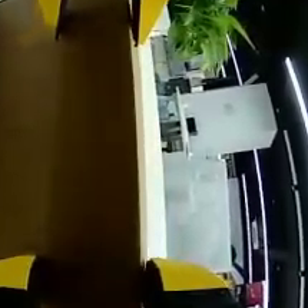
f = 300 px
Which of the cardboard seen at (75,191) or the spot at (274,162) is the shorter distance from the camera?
The cardboard seen at (75,191).
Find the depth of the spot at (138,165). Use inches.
~5.1 in.
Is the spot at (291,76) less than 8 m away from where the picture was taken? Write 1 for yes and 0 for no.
1
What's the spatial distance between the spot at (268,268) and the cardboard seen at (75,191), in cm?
~618.9 cm.
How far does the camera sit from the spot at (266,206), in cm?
~544.7 cm.
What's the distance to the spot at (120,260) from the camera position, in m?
~0.114 m.
